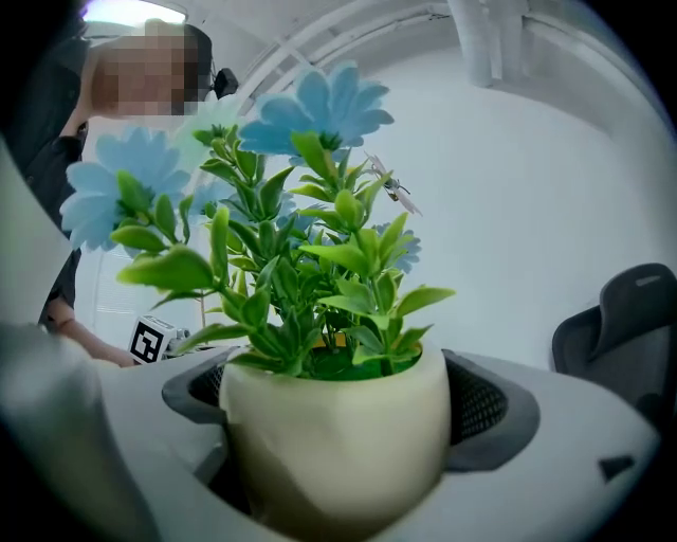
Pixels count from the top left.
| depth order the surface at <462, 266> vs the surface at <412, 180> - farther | the surface at <412, 180> |
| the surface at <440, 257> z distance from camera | 0.427 m |
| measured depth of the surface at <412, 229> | 0.487 m |
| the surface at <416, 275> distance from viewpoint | 0.466 m |
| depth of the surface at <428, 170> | 0.459 m |
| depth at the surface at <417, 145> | 0.485 m |
